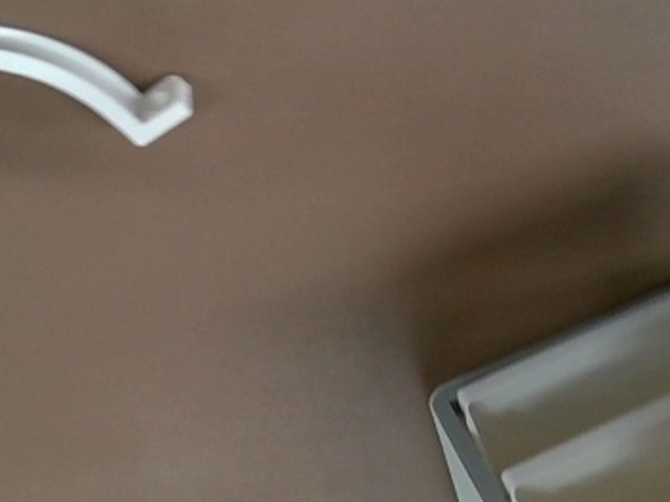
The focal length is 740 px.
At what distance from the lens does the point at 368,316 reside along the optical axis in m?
0.42

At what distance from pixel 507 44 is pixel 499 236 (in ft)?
0.38

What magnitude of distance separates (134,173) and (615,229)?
0.29 m

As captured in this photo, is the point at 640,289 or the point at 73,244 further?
the point at 640,289

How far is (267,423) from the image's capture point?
1.468 ft

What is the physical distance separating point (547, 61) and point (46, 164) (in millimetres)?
237

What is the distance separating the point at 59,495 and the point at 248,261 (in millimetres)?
188

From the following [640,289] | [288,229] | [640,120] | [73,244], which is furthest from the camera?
[640,289]

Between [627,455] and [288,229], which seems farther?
[627,455]

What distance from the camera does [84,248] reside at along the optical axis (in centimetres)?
33.7

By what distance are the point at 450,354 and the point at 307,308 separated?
112 mm

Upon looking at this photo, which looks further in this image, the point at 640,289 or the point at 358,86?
the point at 640,289

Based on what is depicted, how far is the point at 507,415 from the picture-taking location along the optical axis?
0.48 metres

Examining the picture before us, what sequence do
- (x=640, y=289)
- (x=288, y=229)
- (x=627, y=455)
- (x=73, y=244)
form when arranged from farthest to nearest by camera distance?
(x=640, y=289)
(x=627, y=455)
(x=288, y=229)
(x=73, y=244)

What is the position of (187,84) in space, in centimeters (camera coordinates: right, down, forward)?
(-6.0, -6.8, 30.0)

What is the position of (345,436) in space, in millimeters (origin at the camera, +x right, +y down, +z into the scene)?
(7, 121, 480)

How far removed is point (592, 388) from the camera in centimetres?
49.0

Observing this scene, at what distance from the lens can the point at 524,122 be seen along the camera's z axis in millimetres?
377

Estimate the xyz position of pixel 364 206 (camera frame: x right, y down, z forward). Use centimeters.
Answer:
(1.5, -2.3, 37.5)

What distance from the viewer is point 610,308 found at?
489 mm

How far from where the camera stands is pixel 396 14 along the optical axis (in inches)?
12.56

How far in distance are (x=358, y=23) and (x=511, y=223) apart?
0.513ft

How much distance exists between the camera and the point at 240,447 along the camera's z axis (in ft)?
1.49
